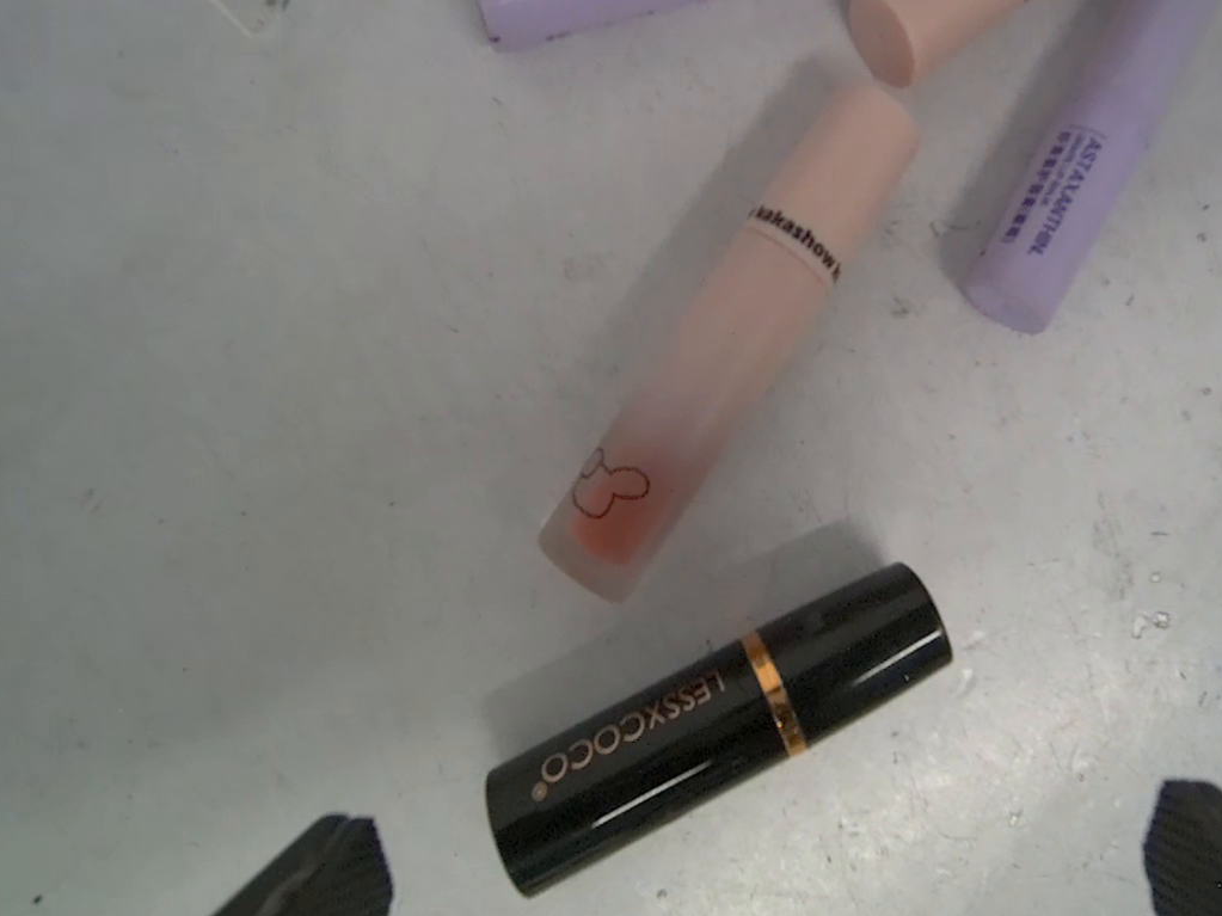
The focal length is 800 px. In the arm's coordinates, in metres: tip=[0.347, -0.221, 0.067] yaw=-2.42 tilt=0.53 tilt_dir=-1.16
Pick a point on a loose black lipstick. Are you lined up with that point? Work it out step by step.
Loose black lipstick: at (717, 726)
Spot straight below the gripper: (684, 737)
Error right in the picture ≈ 0.005 m
Error up in the picture ≈ 0.001 m
Picture right, in the arm's axes = (cos(yaw), sin(yaw)) = (cos(-2.42), sin(-2.42)) = (-0.751, -0.661)
Picture up, in the arm's axes = (-sin(yaw), cos(yaw)) = (0.661, -0.751)
Move = error right × picture right + error up × picture up = 0.005 × (-0.751, -0.661) + 0.001 × (0.661, -0.751) = (-0.003, -0.004) m
Target = tip + move = (0.347, -0.221) + (-0.003, -0.004) = (0.344, -0.225) m
Distance to move = √((-0.003)² + (-0.004)²) = 0.005 m
Lined up (within 0.02 m)? 0.005 < 0.02, so yes
